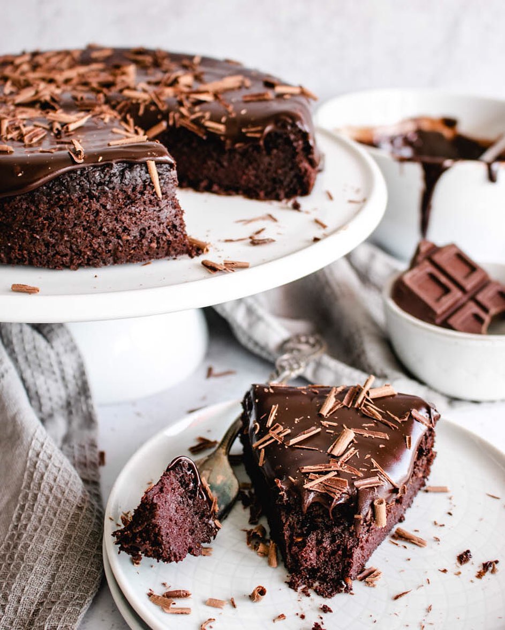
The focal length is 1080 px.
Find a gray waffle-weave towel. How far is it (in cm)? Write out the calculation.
Pixel: (334, 320)
Edge pixels: (216, 306), (463, 403)
Span in pixels = √((463 - 216)² + (403 - 306)²) = 265 px
Actual span ≈ 15.7 cm
Depth = focal length · actual span / span in pixels = 1080 · 15.7 / 265 = 64.0 cm
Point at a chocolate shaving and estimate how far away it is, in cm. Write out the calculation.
Pixel: (167, 605)
Edge pixels: (148, 594), (188, 614)
Span in pixels = √((188 - 148)² + (614 - 594)²) = 45 px
Actual span ≈ 1.8 cm
Depth = focal length · actual span / span in pixels = 1080 · 1.8 / 45 = 43.2 cm
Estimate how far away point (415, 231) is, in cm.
70.4
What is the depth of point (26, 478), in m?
0.483
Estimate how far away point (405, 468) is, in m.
0.448
